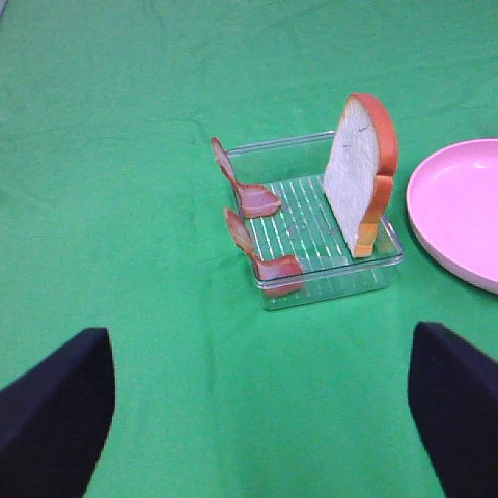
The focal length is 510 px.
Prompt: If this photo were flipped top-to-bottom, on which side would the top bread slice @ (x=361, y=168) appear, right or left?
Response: Right.

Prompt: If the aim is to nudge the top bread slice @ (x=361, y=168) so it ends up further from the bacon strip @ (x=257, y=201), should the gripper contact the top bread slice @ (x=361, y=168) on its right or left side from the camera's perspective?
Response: Left.

